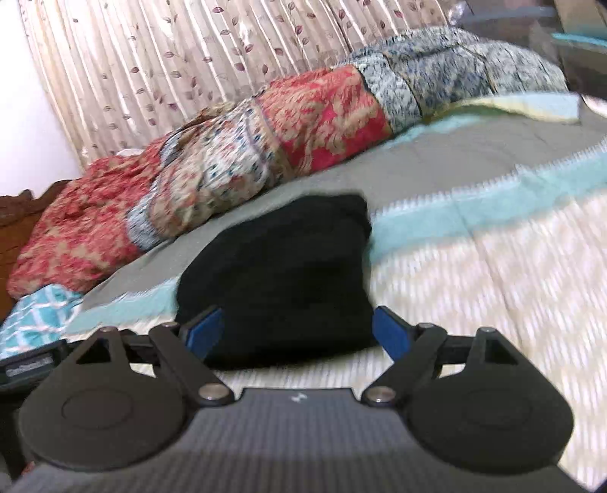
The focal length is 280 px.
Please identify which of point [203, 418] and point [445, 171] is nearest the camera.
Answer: point [203, 418]
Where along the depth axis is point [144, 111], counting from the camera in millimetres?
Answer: 1105 millimetres
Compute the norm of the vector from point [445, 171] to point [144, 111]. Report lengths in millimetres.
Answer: 1309 millimetres
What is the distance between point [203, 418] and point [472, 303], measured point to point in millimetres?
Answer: 210 millimetres
